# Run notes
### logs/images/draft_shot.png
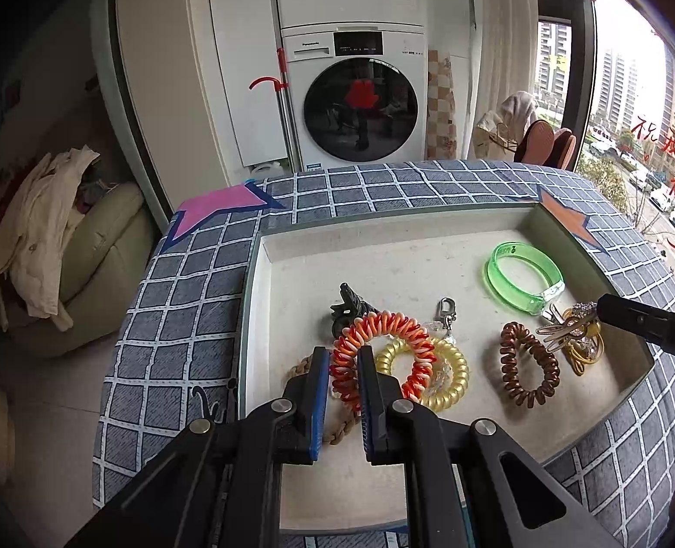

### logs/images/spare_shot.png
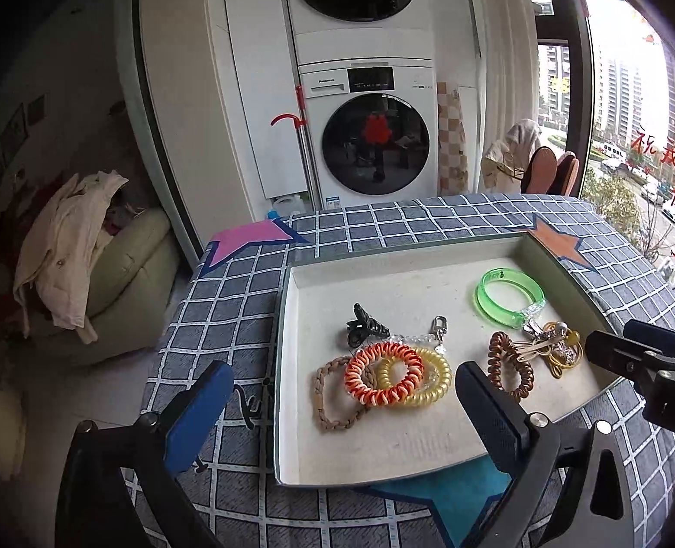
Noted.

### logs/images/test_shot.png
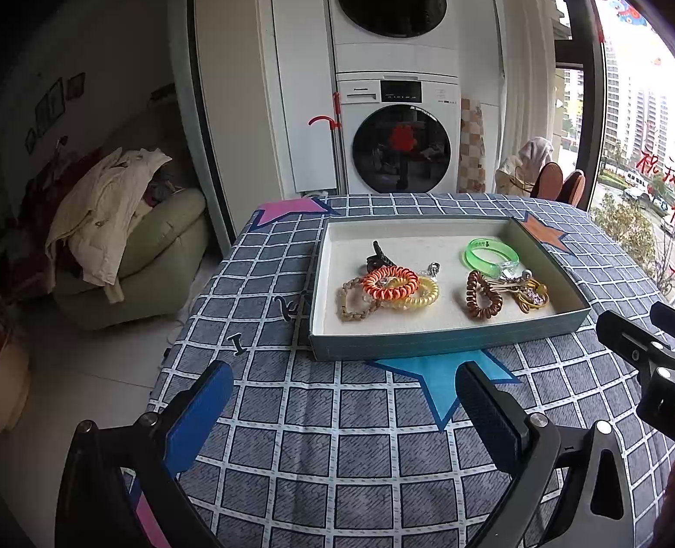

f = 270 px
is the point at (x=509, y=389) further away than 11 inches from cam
No.
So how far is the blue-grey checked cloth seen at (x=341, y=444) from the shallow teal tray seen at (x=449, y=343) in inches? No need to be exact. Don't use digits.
Five inches.
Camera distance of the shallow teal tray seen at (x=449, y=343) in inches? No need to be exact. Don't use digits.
Eight inches.
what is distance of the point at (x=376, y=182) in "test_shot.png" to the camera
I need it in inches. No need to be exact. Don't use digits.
Fifty-one inches.
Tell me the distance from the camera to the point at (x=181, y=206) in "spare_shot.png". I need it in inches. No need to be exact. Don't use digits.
Thirty-five inches.
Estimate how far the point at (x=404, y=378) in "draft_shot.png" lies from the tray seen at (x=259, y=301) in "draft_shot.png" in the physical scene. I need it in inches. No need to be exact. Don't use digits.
Four inches.
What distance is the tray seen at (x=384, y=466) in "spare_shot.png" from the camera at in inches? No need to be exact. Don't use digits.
Six inches.
